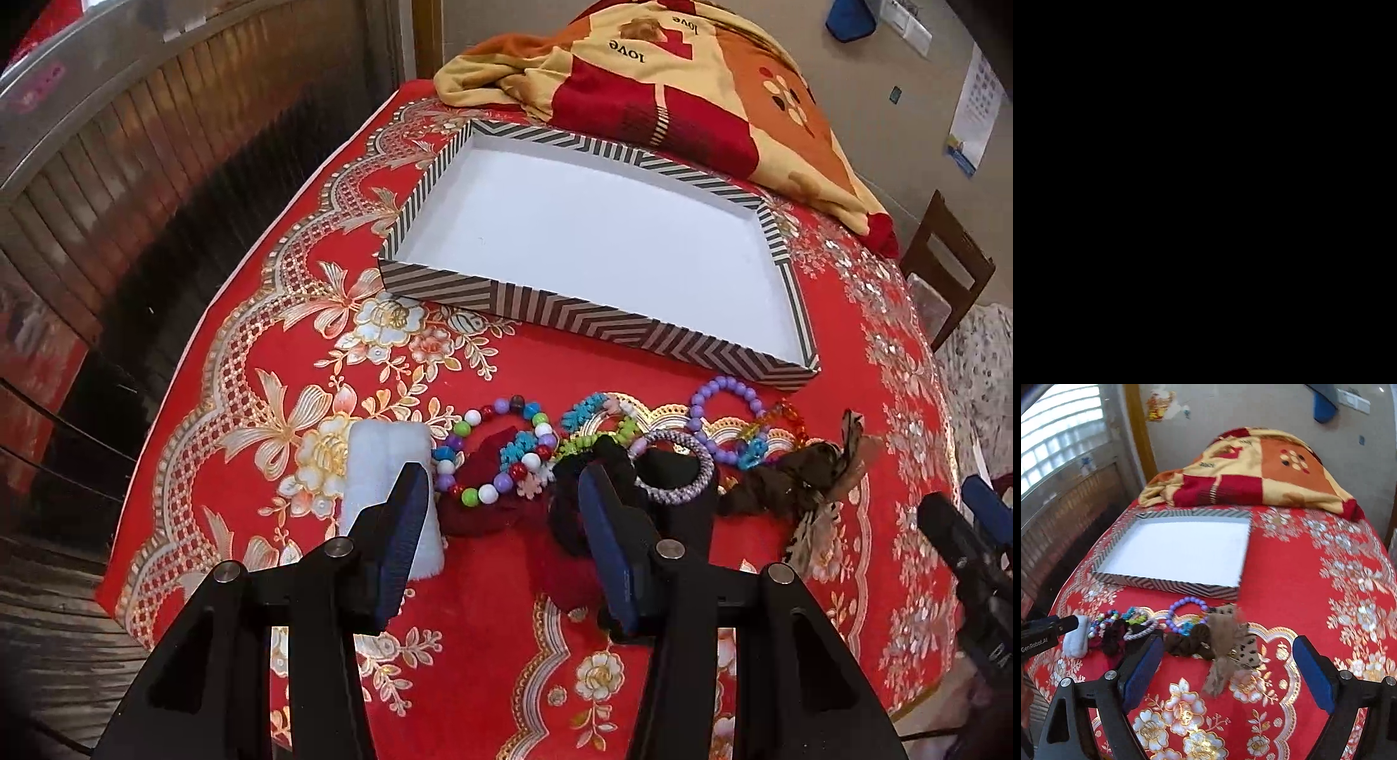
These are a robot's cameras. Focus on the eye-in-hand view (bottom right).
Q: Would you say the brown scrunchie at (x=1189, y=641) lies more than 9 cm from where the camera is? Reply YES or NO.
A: YES.
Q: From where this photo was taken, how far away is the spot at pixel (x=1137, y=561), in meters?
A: 0.385 m.
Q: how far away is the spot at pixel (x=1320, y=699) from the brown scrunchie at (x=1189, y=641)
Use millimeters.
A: 175 mm.
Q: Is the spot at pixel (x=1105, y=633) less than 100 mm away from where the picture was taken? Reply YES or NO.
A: NO.
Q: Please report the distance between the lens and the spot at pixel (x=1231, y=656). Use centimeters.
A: 20.7 cm.
